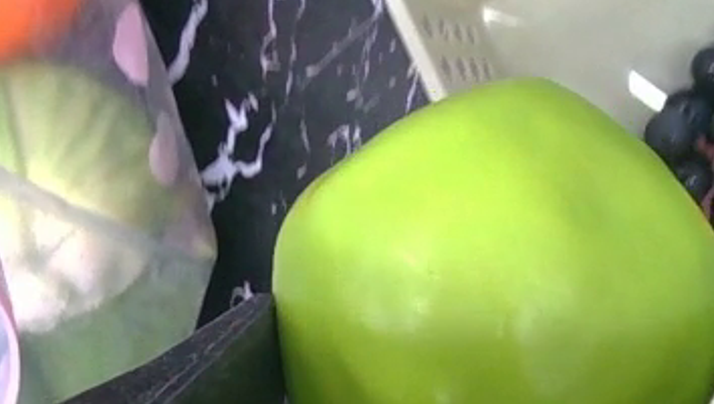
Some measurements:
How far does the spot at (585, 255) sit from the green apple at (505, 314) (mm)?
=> Around 15 millimeters.
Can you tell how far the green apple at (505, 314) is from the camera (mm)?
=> Around 118 millimeters.
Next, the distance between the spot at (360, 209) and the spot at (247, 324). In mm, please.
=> Around 23 millimeters.
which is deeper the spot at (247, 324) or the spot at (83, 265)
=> The spot at (83, 265).
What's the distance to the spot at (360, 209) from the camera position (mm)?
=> Around 129 millimeters.
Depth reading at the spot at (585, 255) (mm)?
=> Around 120 millimeters.
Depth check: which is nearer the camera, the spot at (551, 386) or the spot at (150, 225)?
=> The spot at (551, 386).
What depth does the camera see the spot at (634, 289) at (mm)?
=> Around 120 millimeters.
